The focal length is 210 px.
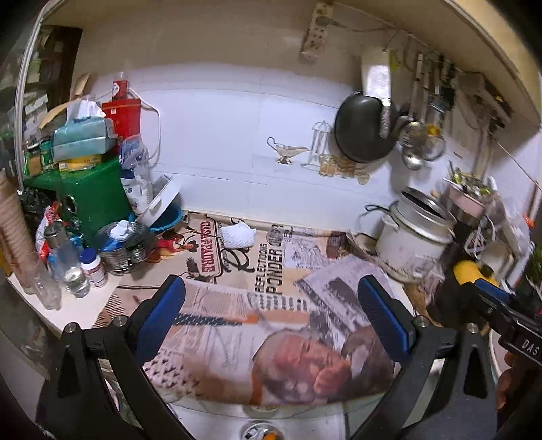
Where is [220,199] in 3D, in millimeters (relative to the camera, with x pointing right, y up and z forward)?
(-172, 65, 689)

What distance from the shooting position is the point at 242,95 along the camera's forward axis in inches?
20.84

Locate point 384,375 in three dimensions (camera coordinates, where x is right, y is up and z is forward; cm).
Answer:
(24.2, -33.7, 29.9)

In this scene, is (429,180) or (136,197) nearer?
(136,197)

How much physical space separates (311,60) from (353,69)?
131 millimetres

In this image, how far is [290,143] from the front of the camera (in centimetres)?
60.3

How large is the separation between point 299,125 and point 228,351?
60.9 centimetres

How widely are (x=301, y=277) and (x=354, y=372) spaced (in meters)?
0.301

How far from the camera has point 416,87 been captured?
418mm

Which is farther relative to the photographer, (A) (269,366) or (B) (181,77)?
(B) (181,77)

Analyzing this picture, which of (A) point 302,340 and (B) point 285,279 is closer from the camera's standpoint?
(A) point 302,340

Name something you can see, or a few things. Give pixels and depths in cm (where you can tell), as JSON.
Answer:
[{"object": "green box", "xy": [88, 196]}, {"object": "rice cooker", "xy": [413, 233], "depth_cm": 50.8}, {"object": "crumpled white tissue", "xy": [236, 233], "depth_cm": 60.7}, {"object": "newspaper-covered counter", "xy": [271, 304], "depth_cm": 46.0}]

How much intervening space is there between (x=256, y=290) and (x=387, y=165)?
585 millimetres

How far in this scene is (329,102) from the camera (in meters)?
0.535

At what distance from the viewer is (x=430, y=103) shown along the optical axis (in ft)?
1.374

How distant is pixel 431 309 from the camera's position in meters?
0.436

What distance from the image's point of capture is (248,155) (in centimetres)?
62.1

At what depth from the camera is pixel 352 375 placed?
0.308 meters
